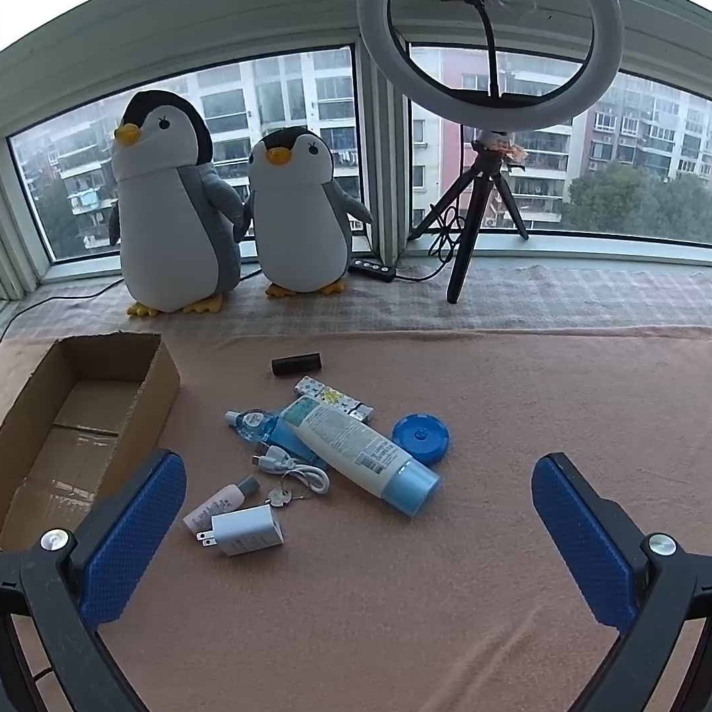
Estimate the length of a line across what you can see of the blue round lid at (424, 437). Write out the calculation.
Real size ≈ 5.1 cm
Opposite edges: (401, 418), (446, 454)
Size in the image = √((446 - 401)² + (454 - 418)²) = 58 px
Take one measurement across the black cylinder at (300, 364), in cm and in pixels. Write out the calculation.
Real size ≈ 5.4 cm
Opposite edges: (270, 369), (321, 362)
Size in the image = √((321 - 270)² + (369 - 362)²) = 51 px
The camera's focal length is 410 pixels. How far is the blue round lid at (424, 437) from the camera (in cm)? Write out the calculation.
Distance from the camera = focal length · real size / size in the image = 410 · 5.1 / 58 = 36.1 cm
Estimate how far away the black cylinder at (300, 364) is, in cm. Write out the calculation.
Distance from the camera = focal length · real size / size in the image = 410 · 5.4 / 51 = 43.4 cm
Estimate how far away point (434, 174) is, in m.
0.555
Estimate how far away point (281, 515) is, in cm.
30.7
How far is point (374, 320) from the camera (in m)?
0.494
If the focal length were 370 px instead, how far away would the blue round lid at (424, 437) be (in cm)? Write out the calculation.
Distance from the camera = focal length · real size / size in the image = 370 · 5.1 / 58 = 32.5 cm
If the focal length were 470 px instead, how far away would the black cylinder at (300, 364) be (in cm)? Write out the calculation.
Distance from the camera = focal length · real size / size in the image = 470 · 5.4 / 51 = 49.8 cm
